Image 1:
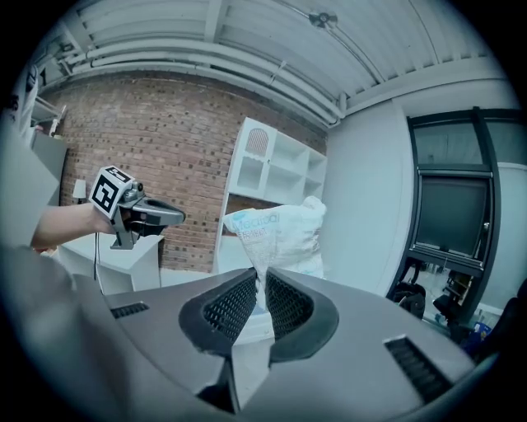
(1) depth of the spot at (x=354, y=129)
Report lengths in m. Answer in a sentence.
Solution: The range from the camera to the spot at (x=354, y=129) is 1.26 metres.
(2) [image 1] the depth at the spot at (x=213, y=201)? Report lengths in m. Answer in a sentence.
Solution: The z-distance from the camera to the spot at (x=213, y=201) is 1.20 metres.
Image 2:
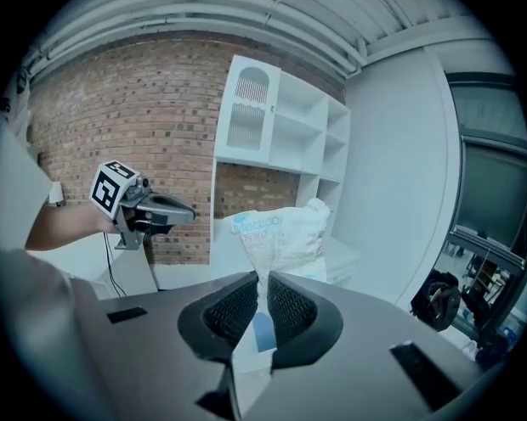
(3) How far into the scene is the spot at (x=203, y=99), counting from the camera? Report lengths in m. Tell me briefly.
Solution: The camera depth at the spot at (x=203, y=99) is 0.74 metres.
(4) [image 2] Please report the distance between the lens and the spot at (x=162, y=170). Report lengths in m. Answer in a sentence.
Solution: In camera coordinates, the spot at (x=162, y=170) has a depth of 0.79 metres.
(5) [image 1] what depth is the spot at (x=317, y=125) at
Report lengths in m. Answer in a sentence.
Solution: The camera sees the spot at (x=317, y=125) at a depth of 1.62 metres.
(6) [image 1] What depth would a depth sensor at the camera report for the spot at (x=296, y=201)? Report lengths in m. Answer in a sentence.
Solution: The distance between the lens and the spot at (x=296, y=201) is 1.27 metres.
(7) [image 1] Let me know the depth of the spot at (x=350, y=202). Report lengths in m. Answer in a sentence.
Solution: The camera sees the spot at (x=350, y=202) at a depth of 1.26 metres.
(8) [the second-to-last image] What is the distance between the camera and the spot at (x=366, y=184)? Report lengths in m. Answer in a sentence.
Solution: The spot at (x=366, y=184) has a depth from the camera of 1.12 metres.
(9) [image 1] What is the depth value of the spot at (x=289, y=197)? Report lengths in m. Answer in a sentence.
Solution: As far as I can tell, the spot at (x=289, y=197) is 1.38 metres from the camera.
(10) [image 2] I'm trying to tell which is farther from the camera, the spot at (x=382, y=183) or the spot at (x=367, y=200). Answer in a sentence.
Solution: Between the spot at (x=382, y=183) and the spot at (x=367, y=200), the more distant from the lens is the spot at (x=367, y=200).
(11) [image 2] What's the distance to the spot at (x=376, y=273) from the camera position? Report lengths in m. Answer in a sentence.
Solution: The distance from the camera to the spot at (x=376, y=273) is 0.86 metres.
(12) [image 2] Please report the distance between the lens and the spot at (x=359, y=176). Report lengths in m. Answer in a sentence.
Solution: The range from the camera to the spot at (x=359, y=176) is 1.05 metres.
